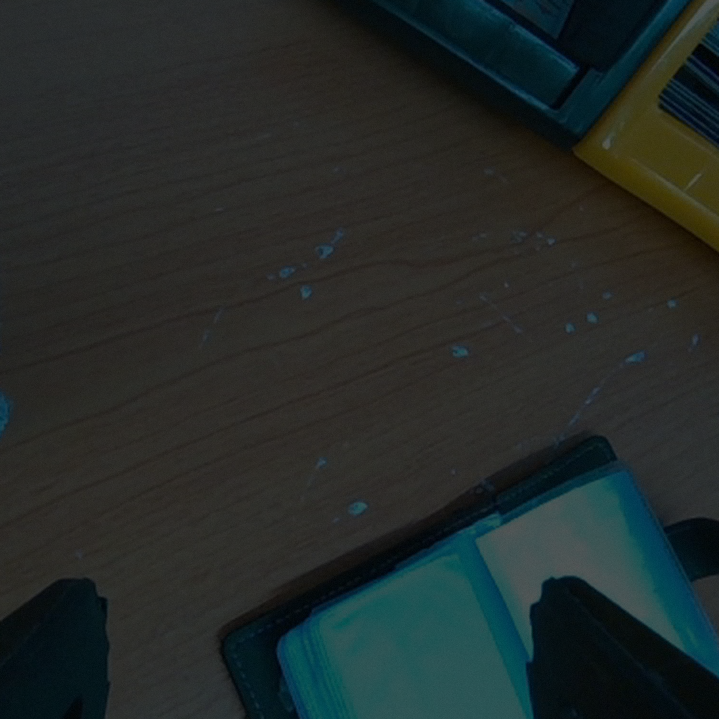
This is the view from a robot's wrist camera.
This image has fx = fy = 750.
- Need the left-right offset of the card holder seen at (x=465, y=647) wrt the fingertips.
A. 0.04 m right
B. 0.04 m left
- A
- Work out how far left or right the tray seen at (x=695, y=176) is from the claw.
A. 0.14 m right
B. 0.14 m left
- A
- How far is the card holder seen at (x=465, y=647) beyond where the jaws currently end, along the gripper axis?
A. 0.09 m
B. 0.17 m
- A
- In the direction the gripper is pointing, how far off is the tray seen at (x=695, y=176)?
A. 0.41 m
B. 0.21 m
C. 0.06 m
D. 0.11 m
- B
